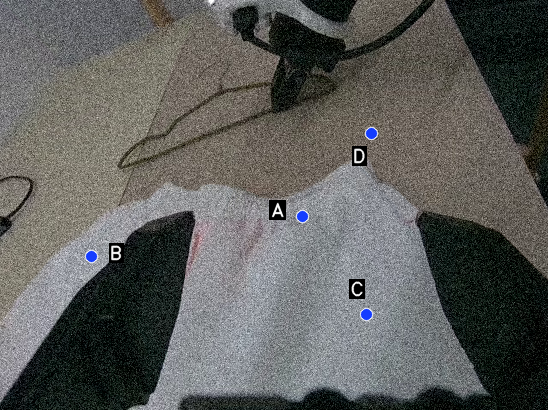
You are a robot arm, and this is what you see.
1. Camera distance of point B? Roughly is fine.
It's 313 millimeters away.
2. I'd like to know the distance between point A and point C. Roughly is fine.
It's about 86 millimeters.
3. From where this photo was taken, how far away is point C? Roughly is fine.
The depth is 203 millimeters.
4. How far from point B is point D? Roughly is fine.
It comes to 282 millimeters.
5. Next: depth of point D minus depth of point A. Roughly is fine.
Point D is farther by 44 millimeters.
